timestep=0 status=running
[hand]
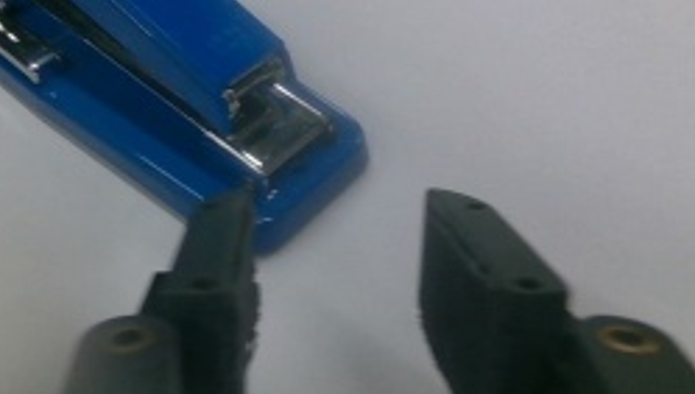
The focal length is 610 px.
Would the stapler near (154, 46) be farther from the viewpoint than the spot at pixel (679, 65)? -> No
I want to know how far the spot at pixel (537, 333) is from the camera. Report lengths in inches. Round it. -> 3
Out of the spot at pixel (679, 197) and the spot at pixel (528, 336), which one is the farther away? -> spot at pixel (679, 197)
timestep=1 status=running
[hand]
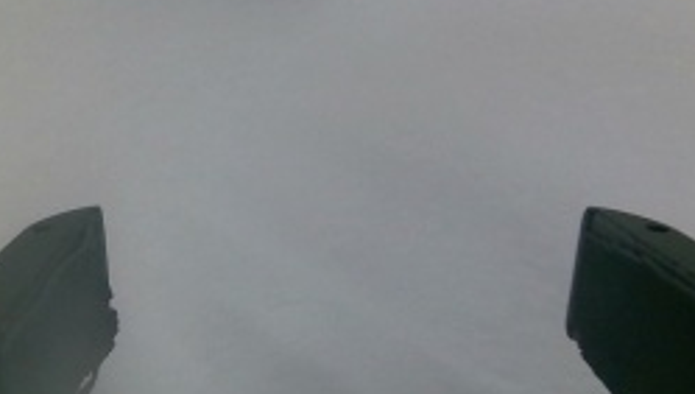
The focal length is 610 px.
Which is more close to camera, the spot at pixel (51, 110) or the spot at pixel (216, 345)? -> spot at pixel (216, 345)
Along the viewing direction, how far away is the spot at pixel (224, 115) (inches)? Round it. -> 7
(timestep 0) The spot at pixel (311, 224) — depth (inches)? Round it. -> 6
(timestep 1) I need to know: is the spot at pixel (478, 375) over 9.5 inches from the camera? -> No
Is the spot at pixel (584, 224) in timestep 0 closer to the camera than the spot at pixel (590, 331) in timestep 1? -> No
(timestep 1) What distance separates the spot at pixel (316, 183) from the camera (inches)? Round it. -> 7
